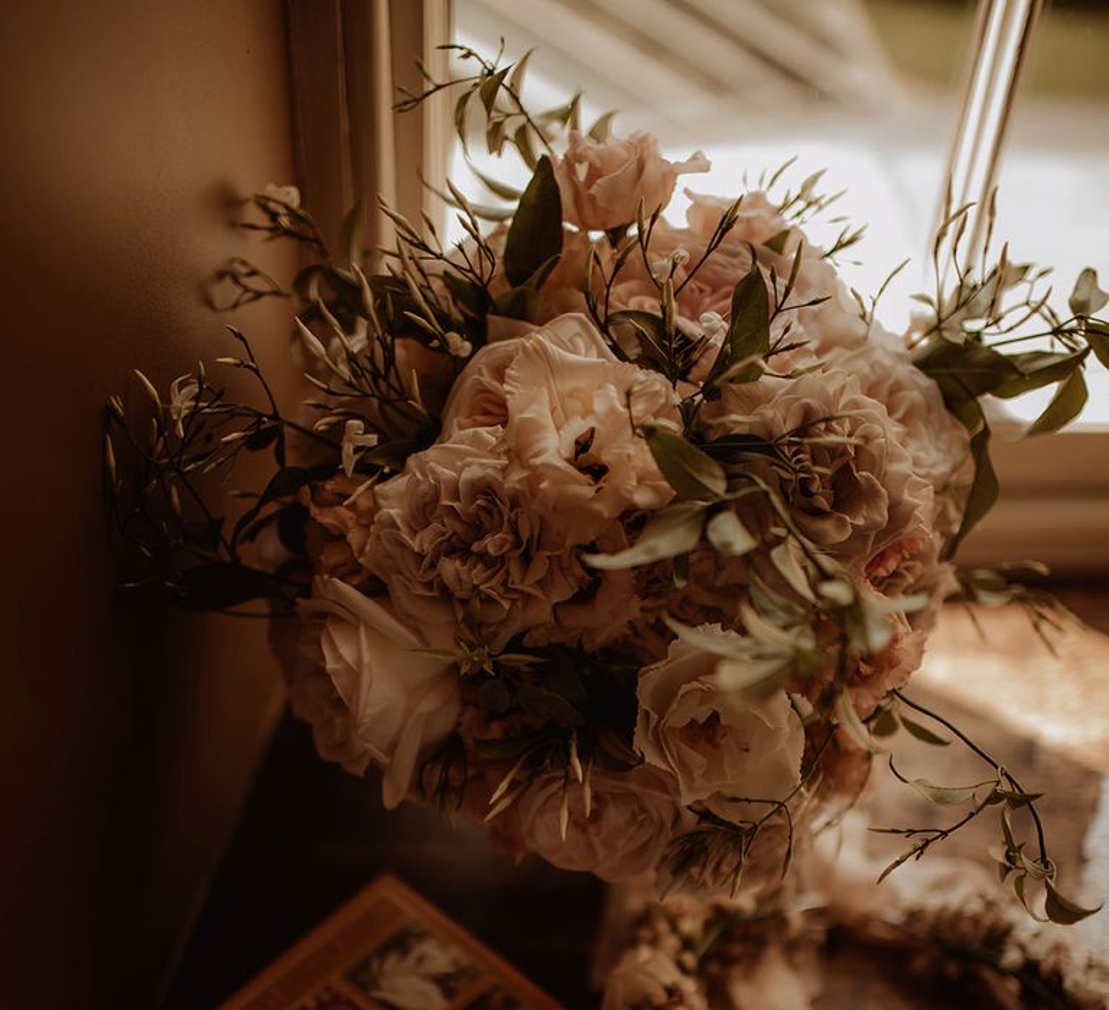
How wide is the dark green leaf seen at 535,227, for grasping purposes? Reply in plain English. Probably around 0.021 m.
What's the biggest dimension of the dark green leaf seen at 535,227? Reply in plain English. Around 0.057 m, longest side.
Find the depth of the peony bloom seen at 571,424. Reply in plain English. The peony bloom seen at 571,424 sits about 0.621 m away.
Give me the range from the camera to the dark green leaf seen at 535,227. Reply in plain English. The camera is 0.708 m from the dark green leaf seen at 535,227.
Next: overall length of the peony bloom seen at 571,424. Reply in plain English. About 0.086 m.
